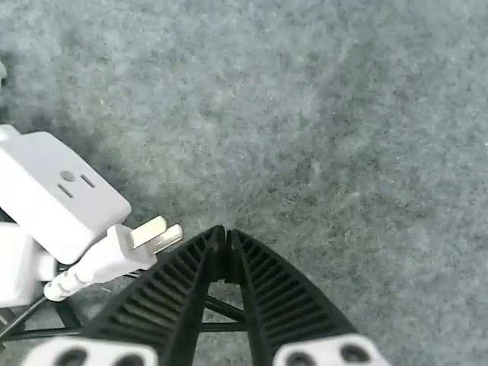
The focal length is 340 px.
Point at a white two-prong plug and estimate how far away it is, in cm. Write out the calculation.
Position in the image: (126, 246)
Edges: (62, 272), (180, 228)
Size in pixels = sqrt((180 - 62)^2 + (272 - 228)^2) = 126 px
True size ≈ 4.7 cm
Distance = focal length * true size / size in pixels = 340 * 4.7 / 126 = 12.7 cm
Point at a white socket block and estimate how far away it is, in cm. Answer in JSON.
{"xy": [56, 194], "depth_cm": 12.4}
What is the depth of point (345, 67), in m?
0.159
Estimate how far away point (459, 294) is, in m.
0.156
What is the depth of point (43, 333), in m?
0.139
